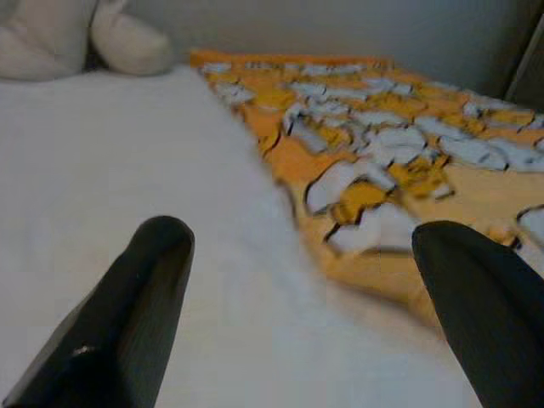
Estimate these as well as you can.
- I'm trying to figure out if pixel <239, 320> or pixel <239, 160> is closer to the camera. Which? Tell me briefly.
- pixel <239, 320>
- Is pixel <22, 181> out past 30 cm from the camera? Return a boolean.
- true
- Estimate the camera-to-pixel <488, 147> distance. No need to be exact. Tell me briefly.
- Its depth is about 67 cm.
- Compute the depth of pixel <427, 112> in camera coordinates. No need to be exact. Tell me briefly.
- Pixel <427, 112> sits about 84 cm away.
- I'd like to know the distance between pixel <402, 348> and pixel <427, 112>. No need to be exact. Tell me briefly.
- About 70 cm.
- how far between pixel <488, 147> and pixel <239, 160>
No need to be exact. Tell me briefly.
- My estimate is 48 cm.
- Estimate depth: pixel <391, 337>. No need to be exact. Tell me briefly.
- Around 29 cm.
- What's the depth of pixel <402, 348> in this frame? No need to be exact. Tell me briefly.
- Depth: 29 cm.
